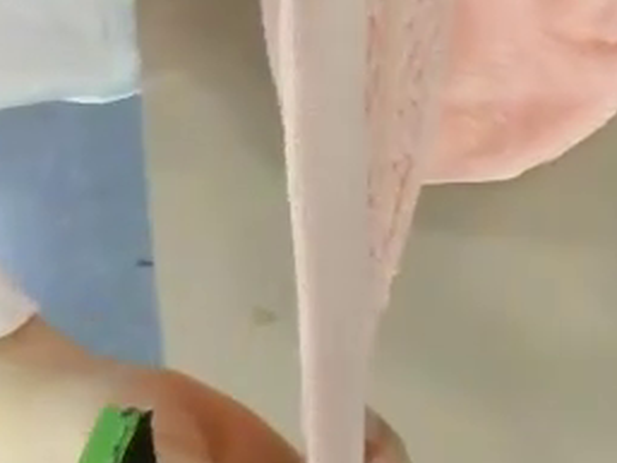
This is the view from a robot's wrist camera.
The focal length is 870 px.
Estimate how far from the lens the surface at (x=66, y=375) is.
Around 299mm
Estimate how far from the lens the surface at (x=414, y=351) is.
Around 645mm
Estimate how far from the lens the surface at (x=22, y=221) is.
Around 1996mm
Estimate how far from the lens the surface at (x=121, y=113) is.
Around 1785mm
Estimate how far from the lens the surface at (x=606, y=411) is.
Around 594mm
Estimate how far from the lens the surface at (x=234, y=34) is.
Around 630mm
